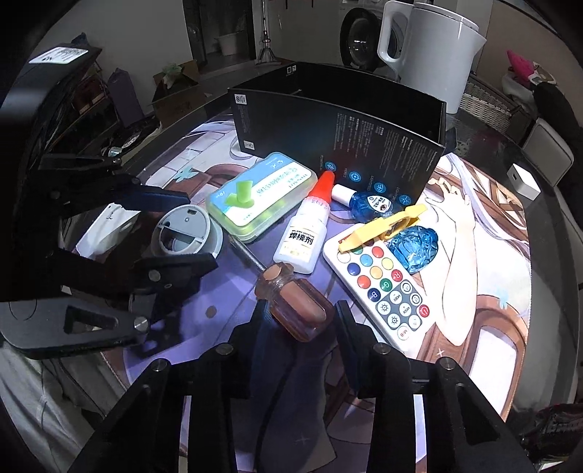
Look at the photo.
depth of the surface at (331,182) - 6.5 inches
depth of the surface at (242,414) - 4.0 inches
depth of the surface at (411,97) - 6.6 inches
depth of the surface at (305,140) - 6.0 inches
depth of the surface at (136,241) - 6.2 inches
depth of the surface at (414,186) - 5.5 inches
